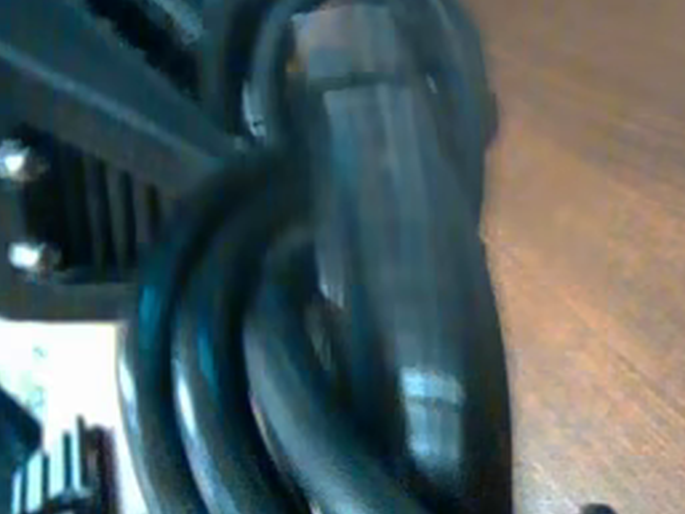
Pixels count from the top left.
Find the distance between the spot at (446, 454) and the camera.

~3.0 inches

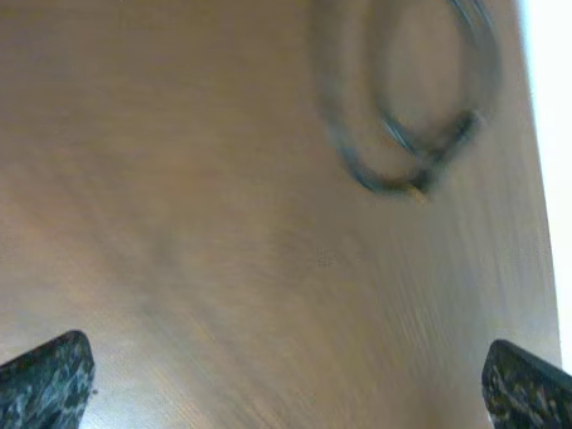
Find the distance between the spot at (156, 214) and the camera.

~9.5 inches

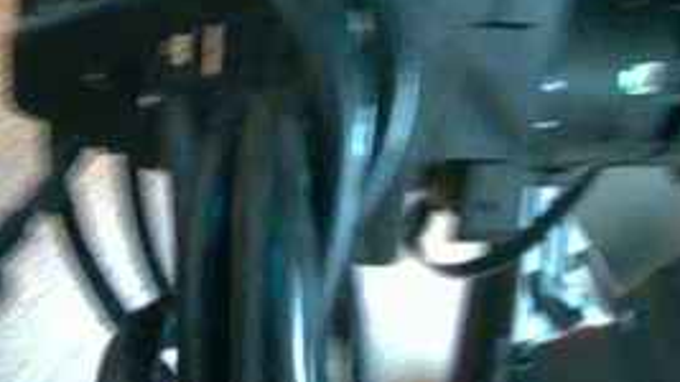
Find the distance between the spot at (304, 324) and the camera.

~2.8 inches

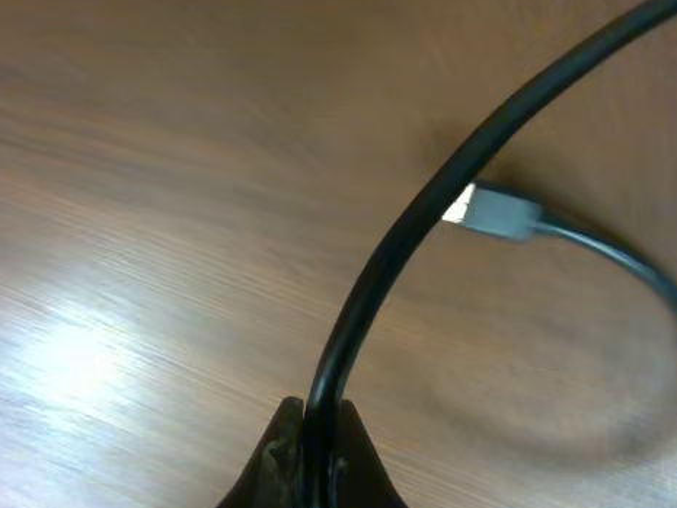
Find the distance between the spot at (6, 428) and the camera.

~9.1 inches

